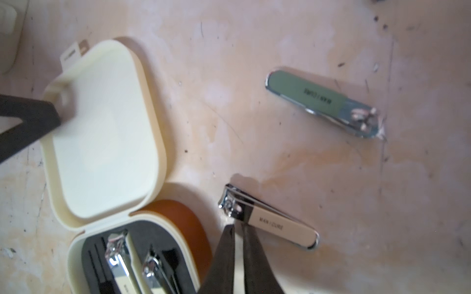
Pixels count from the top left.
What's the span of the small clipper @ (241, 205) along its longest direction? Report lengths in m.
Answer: around 0.060 metres
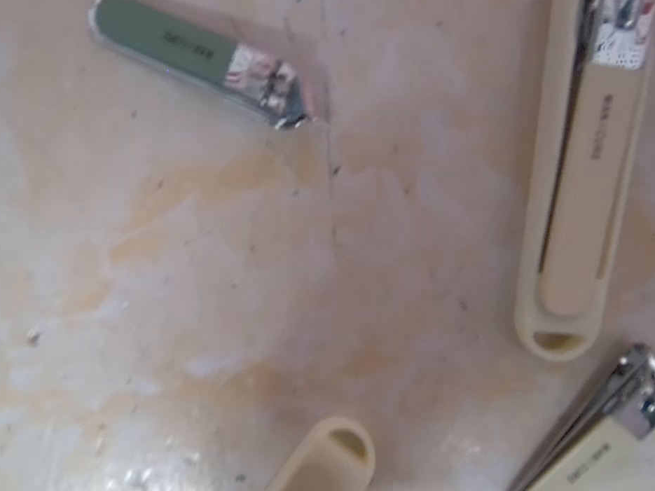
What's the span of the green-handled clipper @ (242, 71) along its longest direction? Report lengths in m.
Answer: around 0.059 metres
